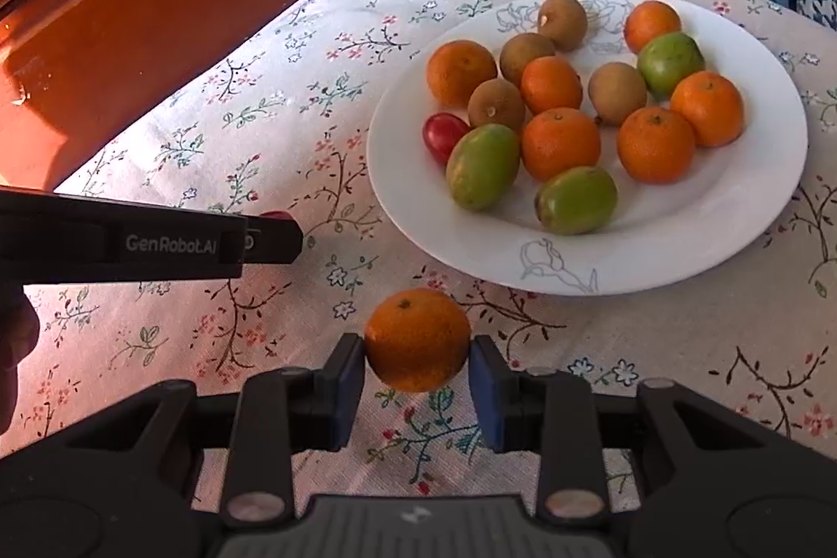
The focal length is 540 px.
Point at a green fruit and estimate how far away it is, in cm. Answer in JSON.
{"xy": [484, 162], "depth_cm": 20.4}
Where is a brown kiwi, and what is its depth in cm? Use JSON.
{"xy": [560, 14], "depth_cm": 25.8}
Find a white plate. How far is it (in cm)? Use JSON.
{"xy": [666, 234], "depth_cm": 18.0}
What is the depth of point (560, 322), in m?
0.184
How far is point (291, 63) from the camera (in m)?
0.361
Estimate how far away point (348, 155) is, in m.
0.279
